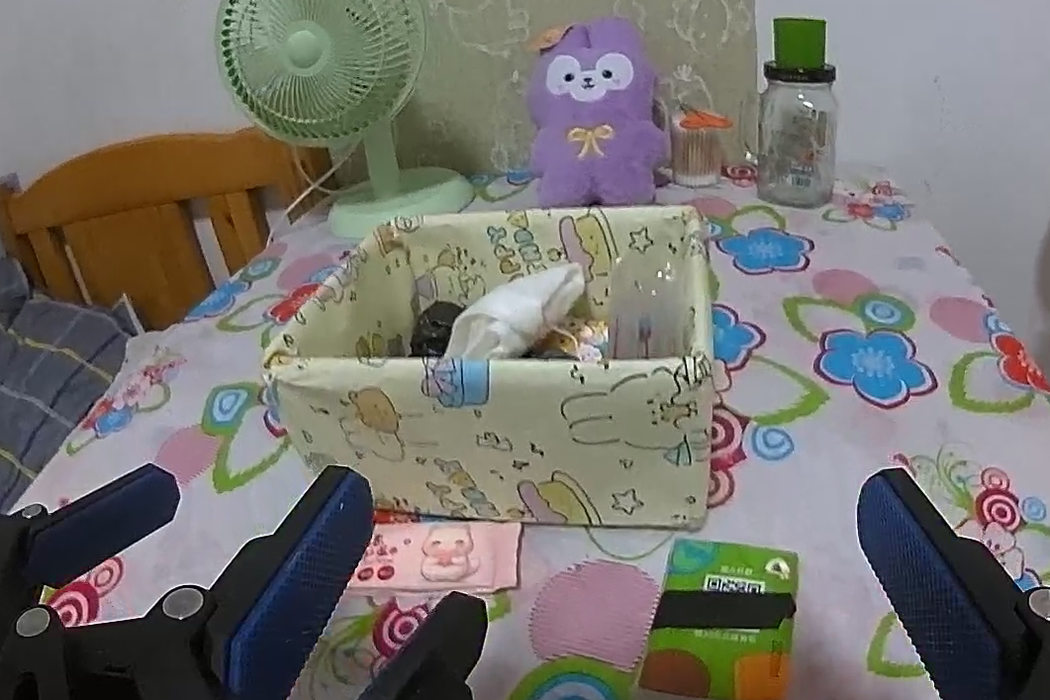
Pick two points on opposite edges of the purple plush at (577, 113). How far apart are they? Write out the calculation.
True size ≈ 12.9 cm
Edge pixels: (530, 115), (654, 110)
Size in pixels = √((654 - 530)² + (115 - 110)²) = 124 px
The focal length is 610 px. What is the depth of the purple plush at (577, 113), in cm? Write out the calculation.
Depth = focal length · true size / size in pixels = 610 · 12.9 / 124 = 63.5 cm
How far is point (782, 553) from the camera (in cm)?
22.6
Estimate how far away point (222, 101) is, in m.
0.707
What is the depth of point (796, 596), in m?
0.210
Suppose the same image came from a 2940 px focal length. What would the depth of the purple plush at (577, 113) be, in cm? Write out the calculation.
Depth = focal length · true size / size in pixels = 2940 · 12.9 / 124 = 305.9 cm
